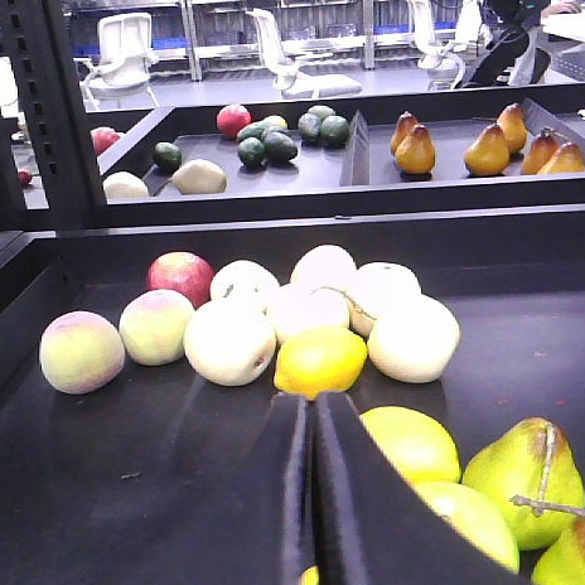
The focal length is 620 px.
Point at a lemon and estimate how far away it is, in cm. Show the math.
Position in the image: (324, 358)
Opposite edges: (282, 348), (358, 374)
Apparent size = sqrt((358 - 282)^2 + (374 - 348)^2) = 80 px
Physical size ≈ 7.3 cm
Distance = focal length * physical size / apparent size = 620 * 7.3 / 80 = 56.6 cm
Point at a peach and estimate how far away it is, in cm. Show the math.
Position in the image: (83, 353)
Opposite edges: (65, 314), (95, 389)
Apparent size = sqrt((95 - 65)^2 + (389 - 314)^2) = 81 px
Physical size ≈ 7.9 cm
Distance = focal length * physical size / apparent size = 620 * 7.9 / 81 = 60.5 cm
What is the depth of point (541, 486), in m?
0.375
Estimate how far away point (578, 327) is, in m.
0.655
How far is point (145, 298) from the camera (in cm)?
64.4
